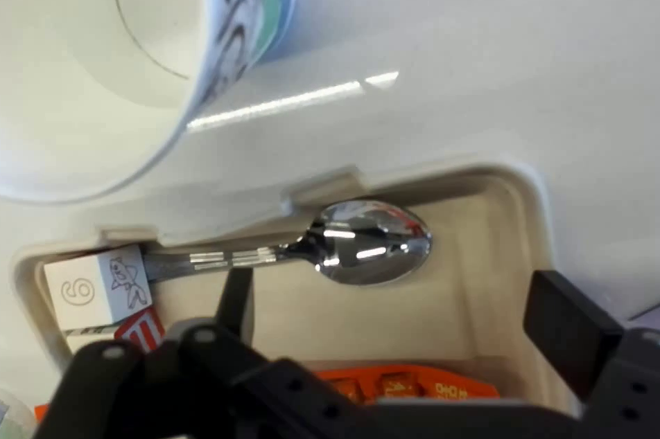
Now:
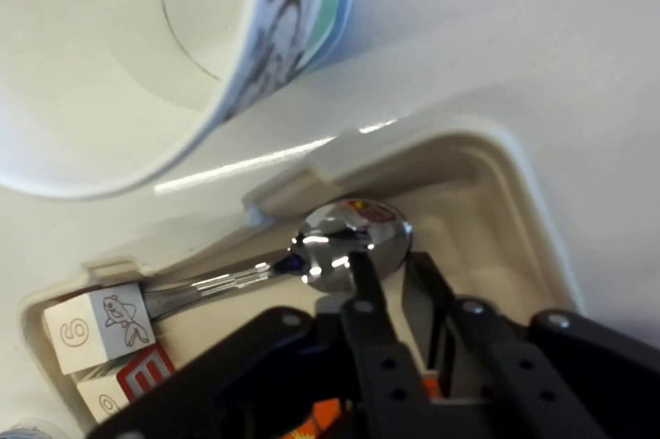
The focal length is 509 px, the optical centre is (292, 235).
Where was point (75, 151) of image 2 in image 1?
[43, 153]
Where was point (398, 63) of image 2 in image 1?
[335, 65]
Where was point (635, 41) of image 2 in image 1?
[532, 60]
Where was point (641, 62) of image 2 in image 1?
[537, 78]
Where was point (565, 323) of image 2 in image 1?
on the gripper
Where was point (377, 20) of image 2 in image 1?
[317, 25]
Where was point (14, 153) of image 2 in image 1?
out of view
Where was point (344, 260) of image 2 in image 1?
moved
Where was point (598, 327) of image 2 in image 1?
on the gripper
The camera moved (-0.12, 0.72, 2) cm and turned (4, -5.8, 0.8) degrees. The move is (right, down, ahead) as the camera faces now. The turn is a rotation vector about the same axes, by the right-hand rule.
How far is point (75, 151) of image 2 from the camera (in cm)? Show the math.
Match in image 1: (43, 153)
Lens distortion: small
With the camera's turn undone = (43, 153) rotated by (-4, 5.8, -0.8) degrees = (105, 195)
Disparity in y = 195 - 151 = 44 px
Pixels from centre = 195 - 235 = -40 px
Depth = (focal length * move down - pixels from centre * move ahead) / disparity = (509 * 0.72 - (-40) * 2) / 44 = (366.48 - (-80)) / 44 = 446.48 / 44 = 10.1 cm
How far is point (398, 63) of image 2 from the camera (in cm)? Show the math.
Match in image 1: (335, 65)
Lens distortion: small
With the camera's turn undone = (335, 65) rotated by (-4, 5.8, -0.8) degrees = (384, 101)
Disparity in y = 101 - 63 = 38 px
Pixels from centre = 101 - 235 = -134 px
Depth = (focal length * move down - pixels from centre * move ahead) / disparity = (509 * 0.72 - (-134) * 2) / 38 = (366.48 - (-268)) / 38 = 634.48 / 38 = 16.7 cm
